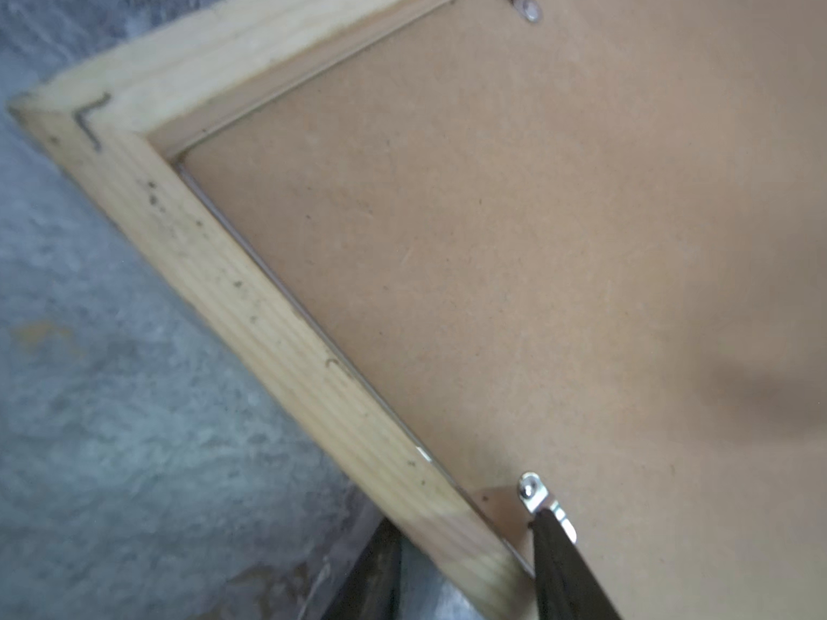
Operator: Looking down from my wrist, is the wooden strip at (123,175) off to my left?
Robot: yes
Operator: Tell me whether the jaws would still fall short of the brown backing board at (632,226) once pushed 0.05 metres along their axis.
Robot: yes
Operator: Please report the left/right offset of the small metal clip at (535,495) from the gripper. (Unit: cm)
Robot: That's 2.1 centimetres right.
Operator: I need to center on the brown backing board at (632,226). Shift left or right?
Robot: From what I can see, right.
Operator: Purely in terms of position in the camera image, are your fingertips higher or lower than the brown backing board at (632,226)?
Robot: The fingertips are lower in the camera image.
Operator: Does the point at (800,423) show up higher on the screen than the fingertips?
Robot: Yes.
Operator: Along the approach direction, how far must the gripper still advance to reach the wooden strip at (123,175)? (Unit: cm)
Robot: Around 1.3 centimetres to go.
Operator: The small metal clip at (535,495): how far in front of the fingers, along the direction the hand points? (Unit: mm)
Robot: 11 millimetres more.
